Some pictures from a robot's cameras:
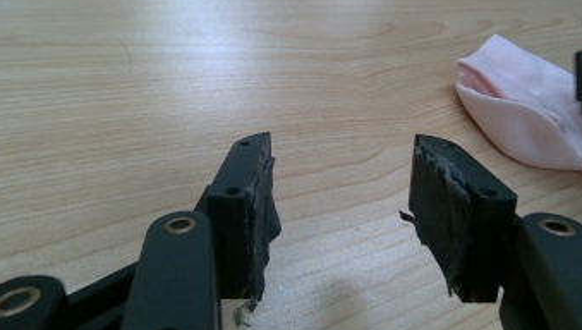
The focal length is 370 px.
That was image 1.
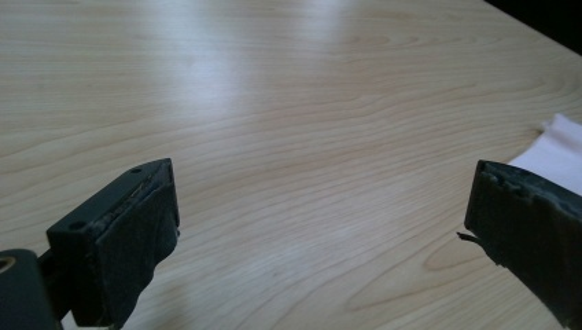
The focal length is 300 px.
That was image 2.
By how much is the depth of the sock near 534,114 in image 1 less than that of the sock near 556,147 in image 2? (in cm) 8.0 cm
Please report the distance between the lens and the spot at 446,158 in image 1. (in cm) roughly 8.2 cm
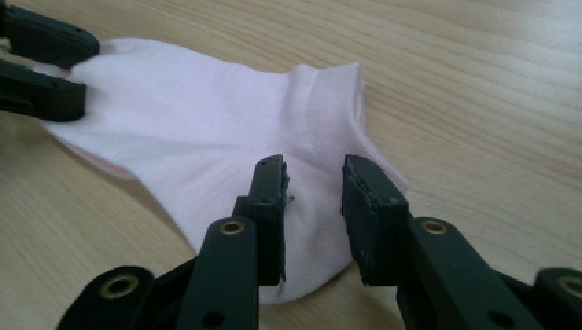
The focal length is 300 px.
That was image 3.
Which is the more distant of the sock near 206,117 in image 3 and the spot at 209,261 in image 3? the sock near 206,117 in image 3
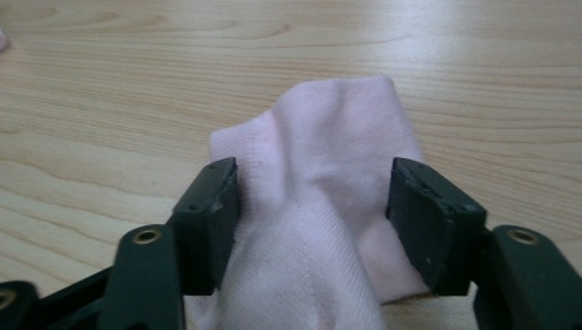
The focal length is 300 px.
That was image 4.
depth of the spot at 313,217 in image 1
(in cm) roughly 13.4 cm
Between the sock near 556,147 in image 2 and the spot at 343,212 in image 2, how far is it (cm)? roughly 21.4 cm
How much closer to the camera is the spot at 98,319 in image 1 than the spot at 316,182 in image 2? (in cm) 10.2 cm
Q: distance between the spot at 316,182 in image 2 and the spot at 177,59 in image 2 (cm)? roughly 13.6 cm
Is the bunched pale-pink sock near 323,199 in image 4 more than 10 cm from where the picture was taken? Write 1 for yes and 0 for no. 0
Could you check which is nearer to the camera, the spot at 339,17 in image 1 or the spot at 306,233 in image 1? the spot at 306,233 in image 1
